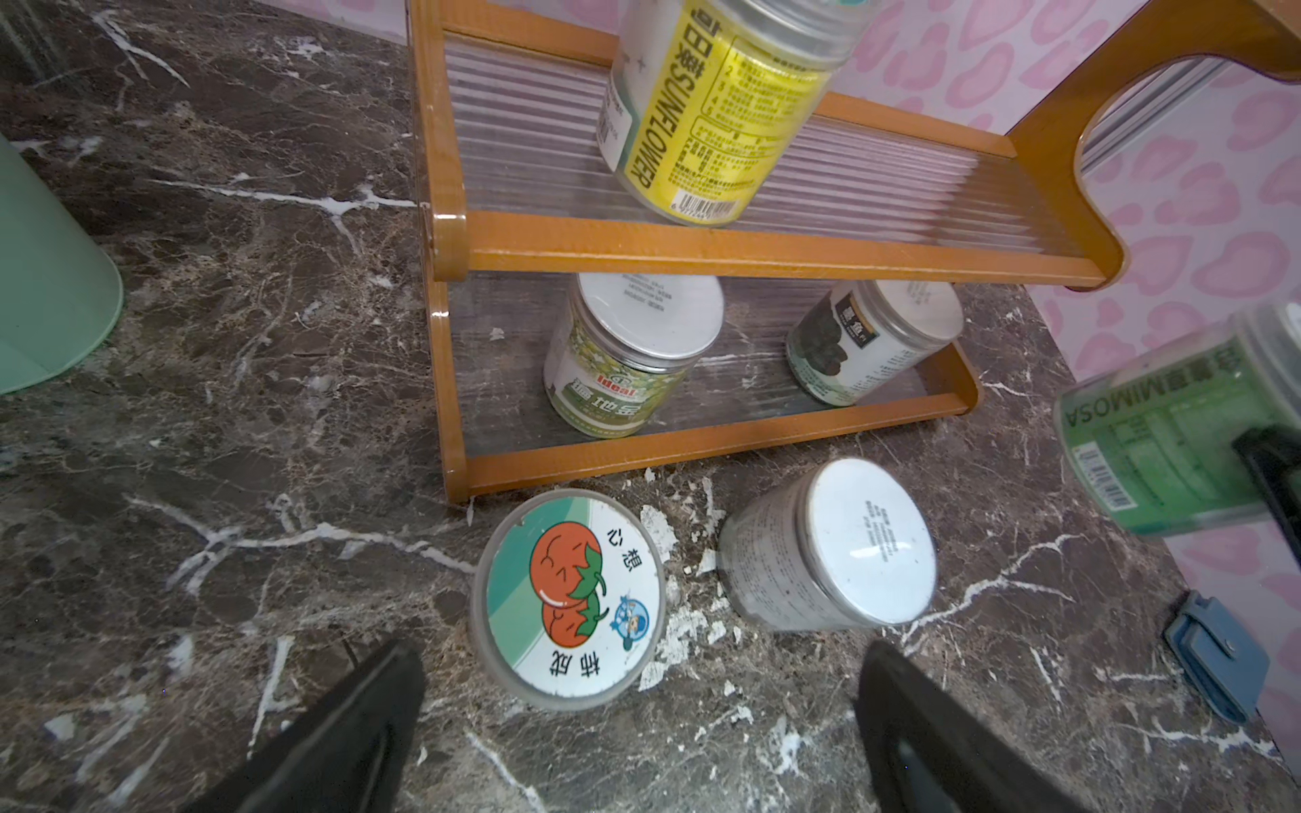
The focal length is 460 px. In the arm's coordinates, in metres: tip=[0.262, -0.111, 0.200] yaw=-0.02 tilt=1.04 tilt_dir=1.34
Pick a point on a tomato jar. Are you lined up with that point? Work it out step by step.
Tomato jar: pixel (570, 599)
Going straight down, the gripper lands at: (548, 677)
Offset right in the image ≈ 0.006 m
Offset up in the image ≈ 0.026 m
Image right, in the arm's axes = (cos(yaw), sin(yaw)) = (cos(-0.02), sin(-0.02)) = (1.000, -0.020)
Image up, in the arm's axes = (-sin(yaw), cos(yaw)) = (0.020, 1.000)
Move = offset right · image right + offset up · image up = 0.006 · (1.000, -0.020) + 0.026 · (0.020, 1.000) = (0.007, 0.026) m
Goal = tip + move = (0.262, -0.111) + (0.007, 0.026) = (0.269, -0.085) m
Length of the move = √(0.007² + 0.026²) = 0.027 m
Lined up (within 0.02 m)? 0.027 ≥ 0.02, so no
